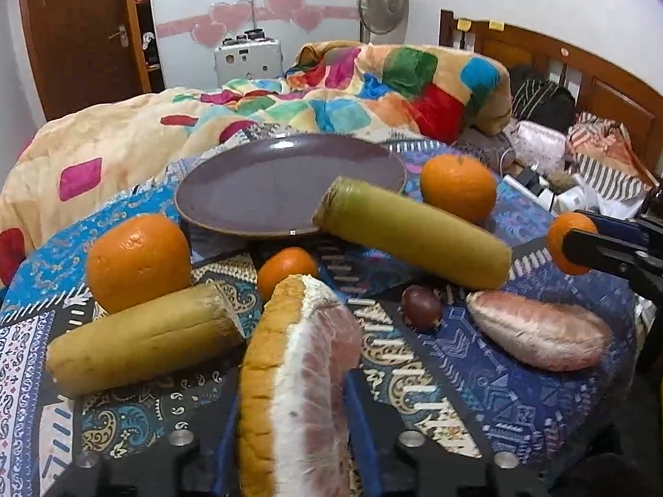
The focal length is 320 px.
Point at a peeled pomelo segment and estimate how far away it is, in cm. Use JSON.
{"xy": [540, 329], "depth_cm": 12.6}
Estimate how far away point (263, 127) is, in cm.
44.2
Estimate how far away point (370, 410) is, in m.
0.091
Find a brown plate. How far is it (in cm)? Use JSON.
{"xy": [287, 184], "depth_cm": 27.0}
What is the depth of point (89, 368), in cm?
12.9
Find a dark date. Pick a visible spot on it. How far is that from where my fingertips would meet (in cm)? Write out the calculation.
Where the fingertips would meet: pixel (297, 380), depth: about 13.1 cm
Dark date: pixel (422, 306), depth: about 15.4 cm
Forward = object depth - fingertip depth = 15.4 - 13.1 = 2.3 cm
Right of the fingertips: about 6.3 cm
Down from the fingertips: about -3.0 cm
Total distance = sqrt(forward^2 + right^2 + down^2) = sqrt(2.3^2 + 6.3^2 + (-3.0)^2) = 7.3 cm
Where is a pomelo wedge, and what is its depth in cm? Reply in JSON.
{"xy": [297, 419], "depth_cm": 9.0}
